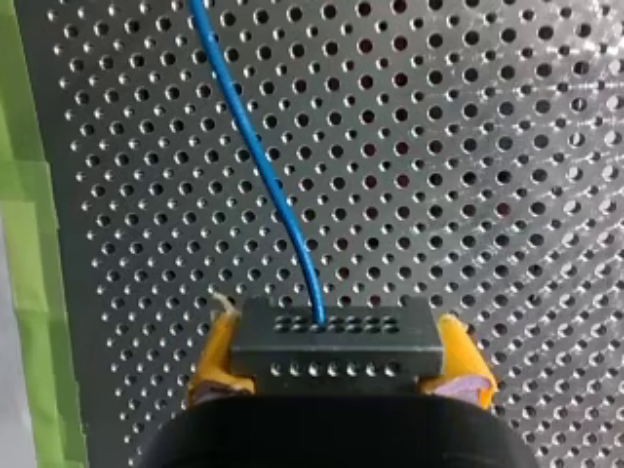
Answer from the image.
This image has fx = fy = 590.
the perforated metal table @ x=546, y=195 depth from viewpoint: 35.1 cm
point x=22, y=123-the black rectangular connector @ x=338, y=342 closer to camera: the black rectangular connector @ x=338, y=342
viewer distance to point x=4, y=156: 40.0 cm
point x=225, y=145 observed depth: 37.4 cm
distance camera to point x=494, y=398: 39.0 cm
